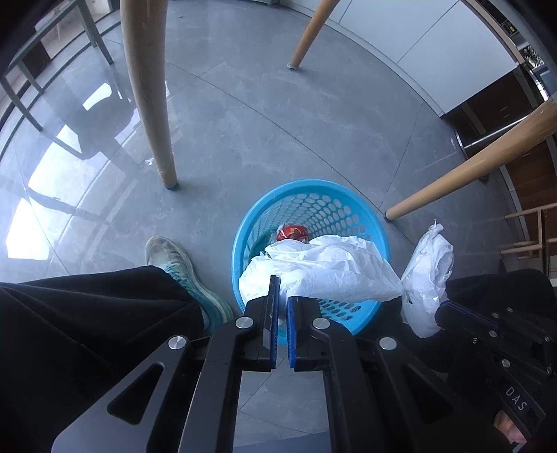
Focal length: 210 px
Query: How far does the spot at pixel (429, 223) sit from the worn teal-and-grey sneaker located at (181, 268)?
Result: 86.2 centimetres
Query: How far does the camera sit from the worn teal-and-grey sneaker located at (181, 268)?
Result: 43.2 centimetres
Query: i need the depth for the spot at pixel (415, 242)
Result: 67.4 centimetres
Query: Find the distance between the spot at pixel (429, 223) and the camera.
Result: 70.6 centimetres
